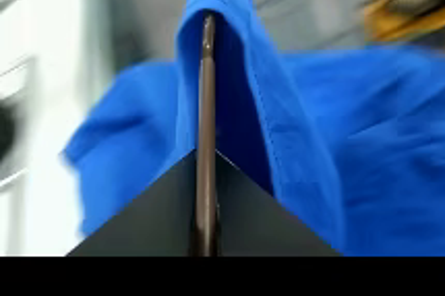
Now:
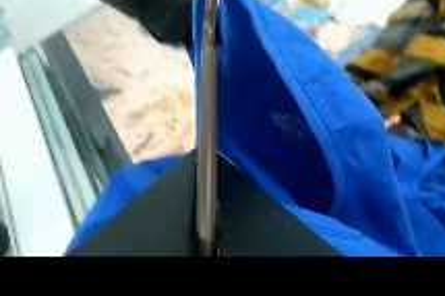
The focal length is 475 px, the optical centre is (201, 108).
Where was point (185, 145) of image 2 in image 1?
hidden
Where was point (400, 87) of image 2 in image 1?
out of view
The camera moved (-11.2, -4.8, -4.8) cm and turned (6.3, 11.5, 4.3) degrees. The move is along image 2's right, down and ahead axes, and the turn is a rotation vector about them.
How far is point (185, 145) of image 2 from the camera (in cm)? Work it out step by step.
Same point in image 1: hidden, so can't triangulate
Depth by eye ≈ 69.5 cm
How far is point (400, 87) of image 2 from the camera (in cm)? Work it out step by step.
Same point in image 1: out of view, so can't triangulate
Depth by eye ≈ 60.7 cm
